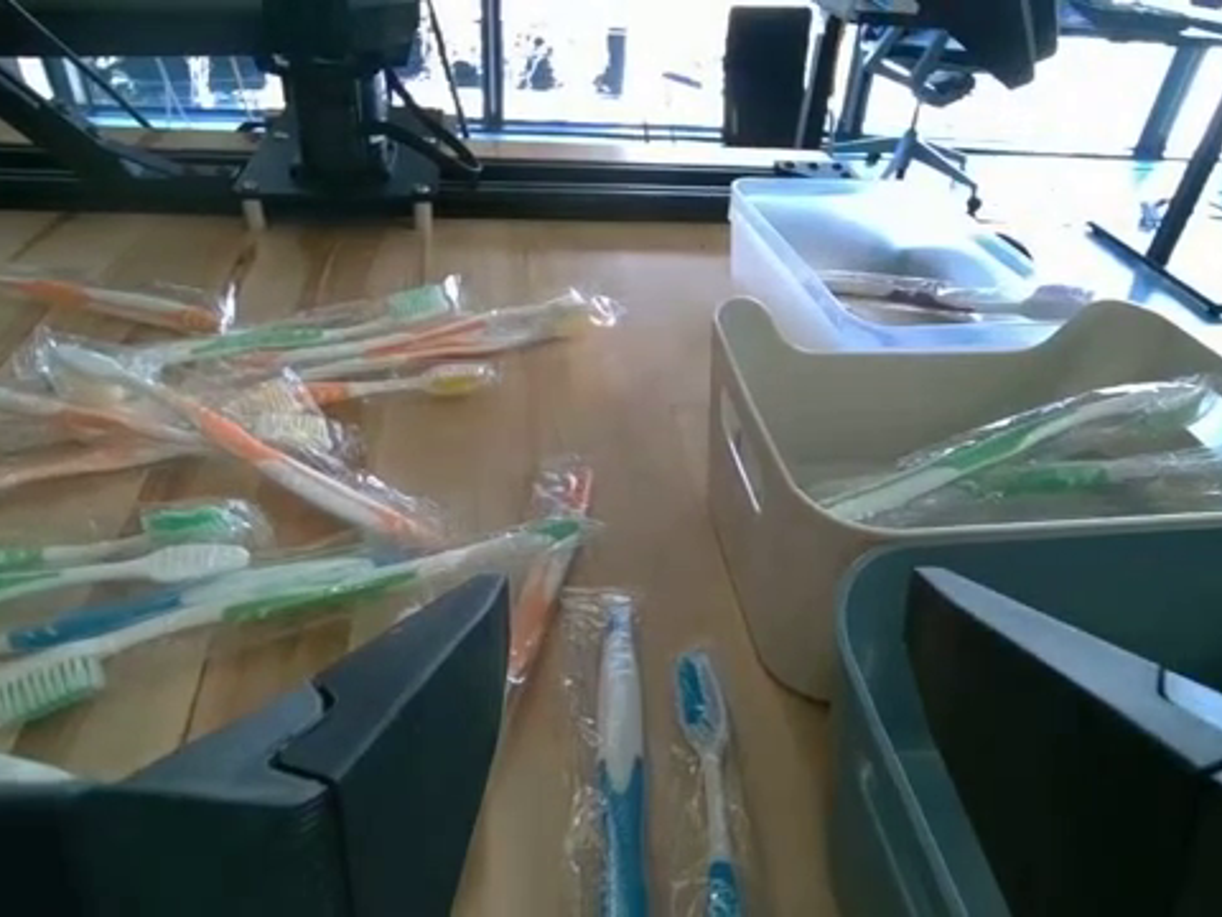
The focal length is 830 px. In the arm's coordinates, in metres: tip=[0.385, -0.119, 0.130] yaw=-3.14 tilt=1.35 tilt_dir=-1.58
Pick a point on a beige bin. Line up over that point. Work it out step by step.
Beige bin: pixel (818, 416)
Spot straight below the gripper: below the image
Gap right in the image ~ 0.068 m
Gap up in the image ~ 0.223 m
Image right, in the arm's axes = (cos(yaw), sin(yaw)) = (cos(-3.14), sin(-3.14)) = (-1.000, -0.002)
Image up, in the arm's axes = (-sin(yaw), cos(yaw)) = (0.002, -1.000)
Move = gap right * image right + gap up * image up = 0.068 * (-1.000, -0.002) + 0.223 * (0.002, -1.000) = (-0.068, -0.223) m
New position = tip + move = (0.385, -0.119) + (-0.068, -0.223) = (0.317, -0.342) m
Distance to move = sqrt((-0.068)**2 + (-0.223)**2) = 0.233 m
Lined up already (within 0.02 m)? 0.233 >= 0.02, so no
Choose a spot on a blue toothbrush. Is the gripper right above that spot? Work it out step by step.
Blue toothbrush: pixel (706, 724)
Spot straight below the gripper: below the image
Gap right in the image ~ 0.016 m
Gap up in the image ~ 0.081 m
Image right, in the arm's axes = (cos(yaw), sin(yaw)) = (cos(-3.14), sin(-3.14)) = (-1.000, -0.002)
Image up, in the arm's axes = (-sin(yaw), cos(yaw)) = (0.002, -1.000)
Move = gap right * image right + gap up * image up = 0.016 * (-1.000, -0.002) + 0.081 * (0.002, -1.000) = (-0.016, -0.081) m
New position = tip + move = (0.385, -0.119) + (-0.016, -0.081) = (0.369, -0.200) m
Distance to move = sqrt((-0.016)**2 + (-0.081)**2) = 0.083 m
Lined up (within 0.02 m)? 0.083 >= 0.02, so no
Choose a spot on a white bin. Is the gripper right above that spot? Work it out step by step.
White bin: pixel (813, 225)
Spot straight below the gripper: below the image
Gap right in the image ~ 0.093 m
Gap up in the image ~ 0.408 m
Image right, in the arm's axes = (cos(yaw), sin(yaw)) = (cos(-3.14), sin(-3.14)) = (-1.000, -0.002)
Image up, in the arm's axes = (-sin(yaw), cos(yaw)) = (0.002, -1.000)
Move = gap right * image right + gap up * image up = 0.093 * (-1.000, -0.002) + 0.408 * (0.002, -1.000) = (-0.092, -0.408) m
New position = tip + move = (0.385, -0.119) + (-0.092, -0.408) = (0.293, -0.527) m
Distance to move = sqrt((-0.092)**2 + (-0.408)**2) = 0.418 m
Lined up (within 0.02 m)? 0.418 >= 0.02, so no
